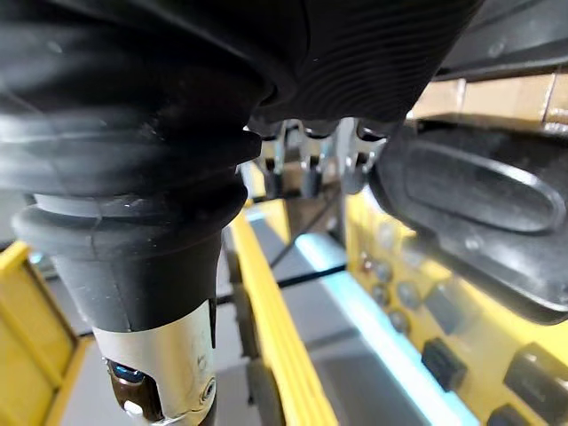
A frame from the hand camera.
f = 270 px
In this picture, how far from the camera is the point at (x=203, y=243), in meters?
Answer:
0.072
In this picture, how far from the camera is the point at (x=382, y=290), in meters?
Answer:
0.930
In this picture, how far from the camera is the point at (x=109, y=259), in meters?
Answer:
0.061
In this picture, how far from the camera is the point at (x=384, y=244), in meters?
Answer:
0.884
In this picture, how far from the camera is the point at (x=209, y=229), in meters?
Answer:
0.066
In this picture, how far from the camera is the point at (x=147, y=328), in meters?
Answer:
0.074
